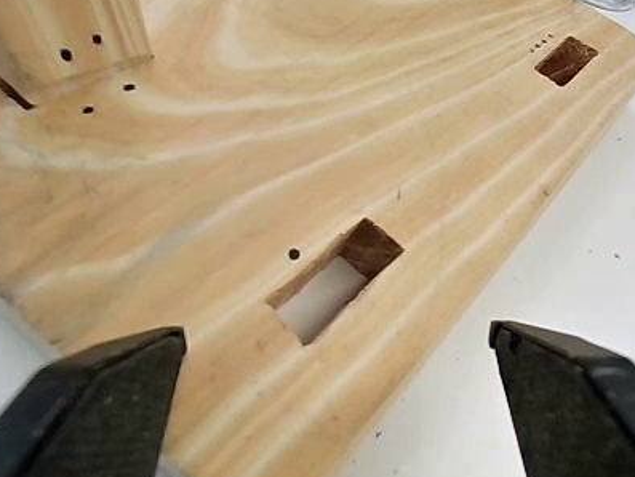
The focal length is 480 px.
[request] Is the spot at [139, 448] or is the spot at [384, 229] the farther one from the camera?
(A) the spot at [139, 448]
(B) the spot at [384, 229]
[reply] B
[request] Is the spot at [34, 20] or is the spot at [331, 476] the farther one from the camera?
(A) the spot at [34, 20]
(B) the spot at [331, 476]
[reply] A
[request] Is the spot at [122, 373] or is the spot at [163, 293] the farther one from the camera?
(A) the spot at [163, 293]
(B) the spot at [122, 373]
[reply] A
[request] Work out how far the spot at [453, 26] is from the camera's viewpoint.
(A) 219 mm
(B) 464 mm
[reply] A
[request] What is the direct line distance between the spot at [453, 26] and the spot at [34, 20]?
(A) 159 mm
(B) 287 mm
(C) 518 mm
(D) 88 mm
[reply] A
